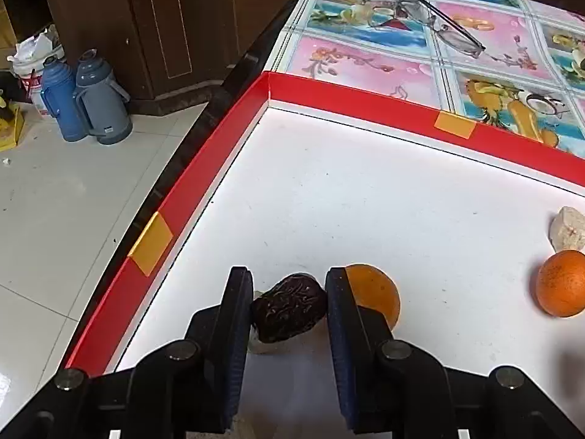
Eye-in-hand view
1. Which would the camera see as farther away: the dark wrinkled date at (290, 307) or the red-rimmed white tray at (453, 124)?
That would be the red-rimmed white tray.
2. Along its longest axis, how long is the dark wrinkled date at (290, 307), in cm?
Looks like 2.5 cm.
